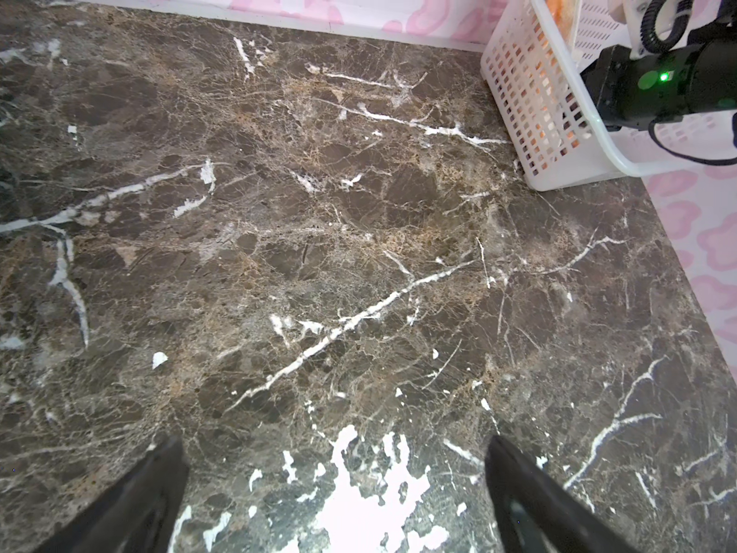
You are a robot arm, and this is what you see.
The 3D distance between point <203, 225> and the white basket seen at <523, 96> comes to 388 mm.
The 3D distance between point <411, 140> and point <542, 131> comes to 154 mm.
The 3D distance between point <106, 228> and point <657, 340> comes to 648 mm.
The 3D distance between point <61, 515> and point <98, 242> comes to 157 mm.
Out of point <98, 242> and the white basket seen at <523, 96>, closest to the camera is point <98, 242>.
